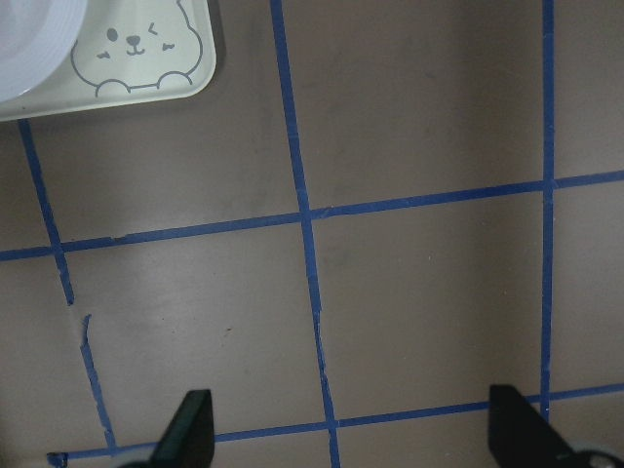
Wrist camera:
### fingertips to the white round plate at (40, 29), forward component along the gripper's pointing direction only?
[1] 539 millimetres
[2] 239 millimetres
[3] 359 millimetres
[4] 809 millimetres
[2]

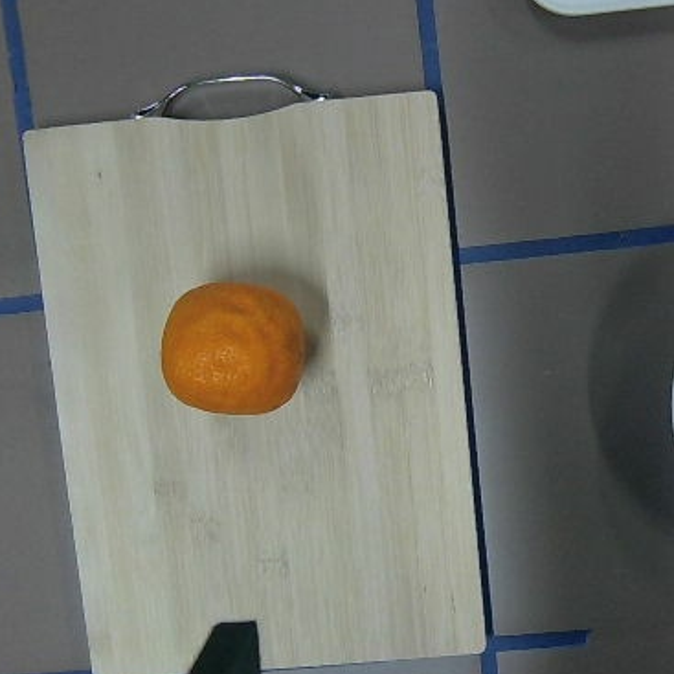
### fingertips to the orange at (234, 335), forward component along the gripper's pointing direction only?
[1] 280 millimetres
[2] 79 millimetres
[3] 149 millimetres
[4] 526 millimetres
[1]

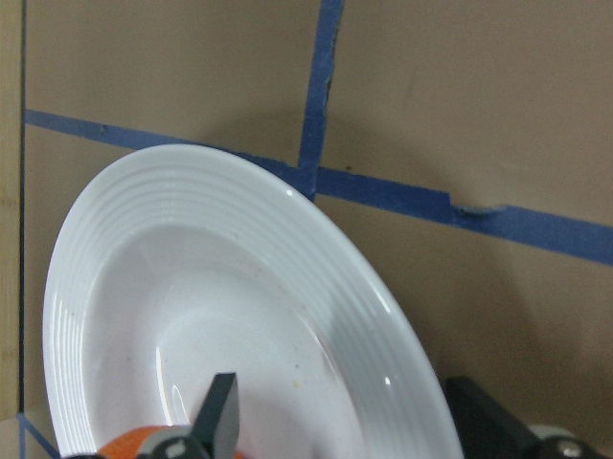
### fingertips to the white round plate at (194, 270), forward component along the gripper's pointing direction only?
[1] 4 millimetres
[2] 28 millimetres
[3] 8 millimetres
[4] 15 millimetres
[2]

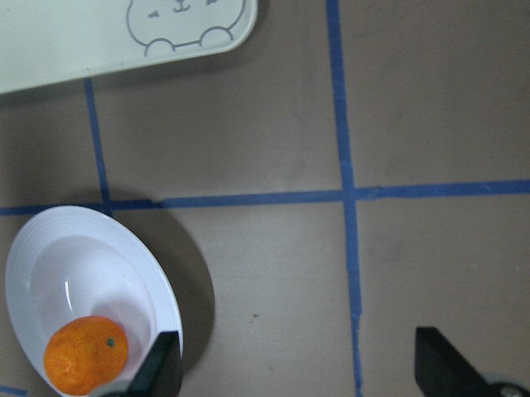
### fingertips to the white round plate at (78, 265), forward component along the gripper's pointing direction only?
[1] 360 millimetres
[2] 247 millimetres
[2]

